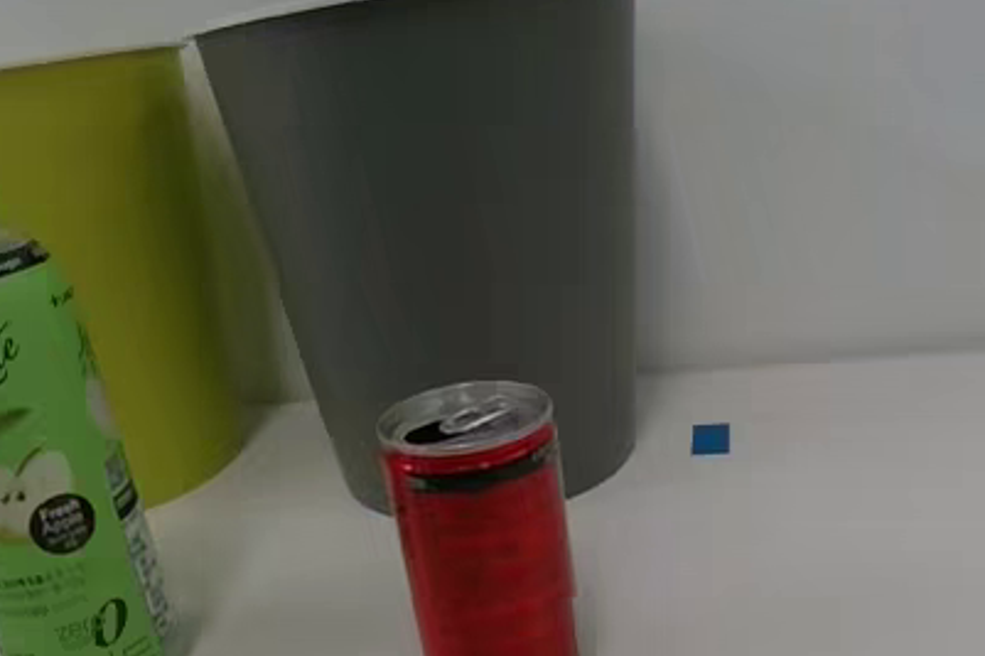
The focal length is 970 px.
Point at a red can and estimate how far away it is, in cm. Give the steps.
Position in the image: (475, 497)
Edge pixels: (410, 572), (567, 548)
Size in the image = sqrt((567 - 410)**2 + (572 - 548)**2) = 159 px
Physical size ~ 4.9 cm
Distance from the camera = focal length * physical size / size in the image = 970 * 4.9 / 159 = 29.9 cm
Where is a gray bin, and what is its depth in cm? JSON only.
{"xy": [460, 180], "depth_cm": 38.5}
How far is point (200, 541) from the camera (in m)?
0.478
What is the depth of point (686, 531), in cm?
41.7
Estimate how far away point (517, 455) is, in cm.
27.4
